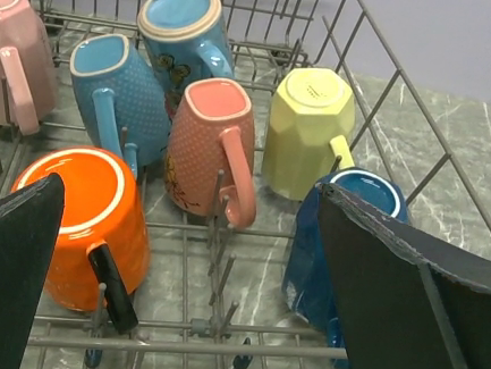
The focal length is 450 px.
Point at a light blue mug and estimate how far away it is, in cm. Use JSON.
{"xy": [119, 93], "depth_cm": 35.8}
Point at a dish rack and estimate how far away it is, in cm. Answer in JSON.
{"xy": [295, 11], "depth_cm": 63.6}
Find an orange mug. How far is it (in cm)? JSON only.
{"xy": [101, 246], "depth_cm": 26.4}
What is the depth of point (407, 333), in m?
0.083
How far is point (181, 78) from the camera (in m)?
0.447
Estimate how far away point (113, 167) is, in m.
0.299
